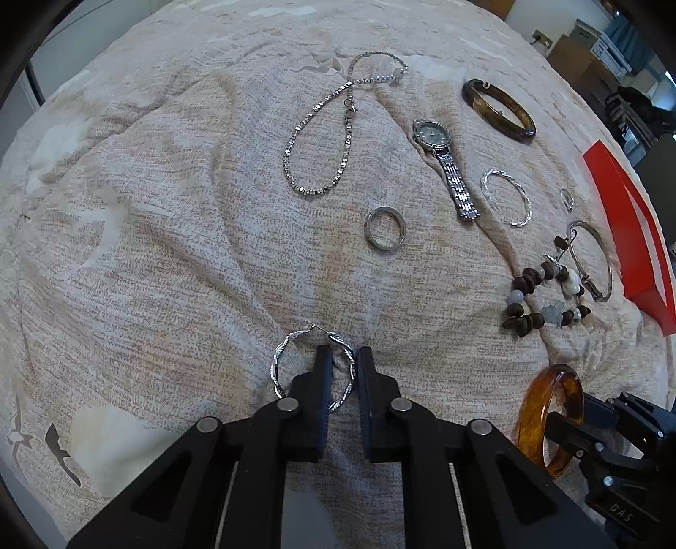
the point at column 205, row 403 depth (from camera) = 7.4 cm.
the point at column 341, row 258 distance to camera = 9.9 cm.
the point at column 200, row 400 camera depth = 7.4 cm.
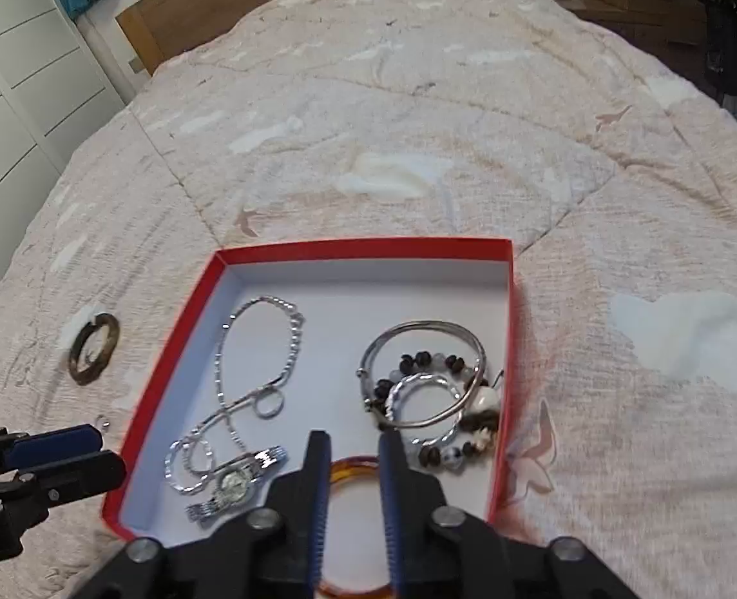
the point at column 162, row 64 depth (from camera) = 131.7 cm.
the point at column 675, row 267 distance to camera = 18.6 cm.
the point at column 223, row 403 camera depth = 23.5 cm.
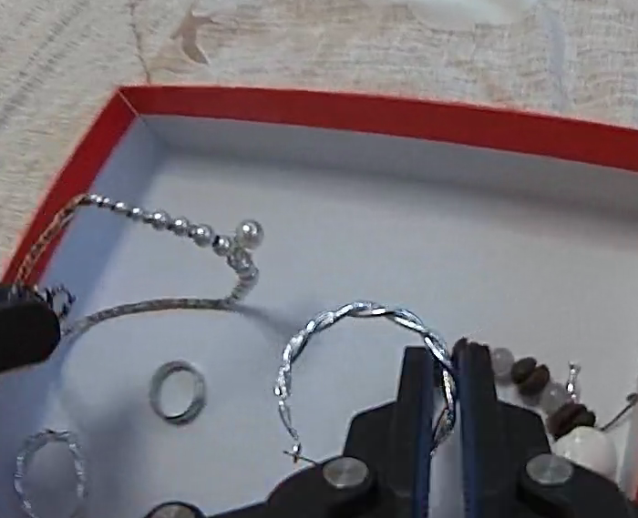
the point at column 34, row 131 depth (from camera) = 28.8 cm.
the point at column 56, row 510 distance to camera = 17.2 cm.
the point at column 612, row 96 camera depth = 17.0 cm.
